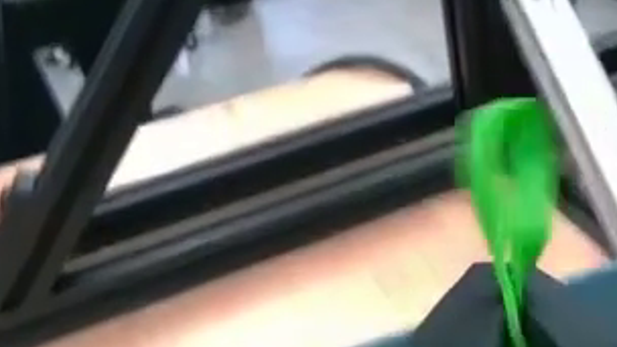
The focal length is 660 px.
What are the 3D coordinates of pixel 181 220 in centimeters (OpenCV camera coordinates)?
(-5.4, 2.1, 30.9)

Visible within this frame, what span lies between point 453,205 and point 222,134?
17.1 centimetres

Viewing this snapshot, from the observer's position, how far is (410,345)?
7.3 cm

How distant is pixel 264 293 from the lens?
0.28 metres

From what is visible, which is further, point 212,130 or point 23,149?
point 23,149

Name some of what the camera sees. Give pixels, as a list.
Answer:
- green rubber band (508,193)

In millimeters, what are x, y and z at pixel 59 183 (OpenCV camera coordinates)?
(-87, 4, 258)

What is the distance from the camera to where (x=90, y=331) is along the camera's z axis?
284 mm

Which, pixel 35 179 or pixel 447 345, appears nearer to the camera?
pixel 447 345

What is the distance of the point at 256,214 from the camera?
0.30 meters

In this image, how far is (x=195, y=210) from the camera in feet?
1.03

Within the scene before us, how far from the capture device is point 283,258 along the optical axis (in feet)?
0.97

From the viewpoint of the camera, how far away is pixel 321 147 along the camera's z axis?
0.33 metres

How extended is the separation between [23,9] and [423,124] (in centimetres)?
37.3

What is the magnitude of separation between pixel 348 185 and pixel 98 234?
109 millimetres

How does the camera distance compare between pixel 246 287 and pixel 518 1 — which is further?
pixel 246 287

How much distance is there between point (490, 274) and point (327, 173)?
0.23 metres

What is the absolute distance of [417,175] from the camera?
300mm
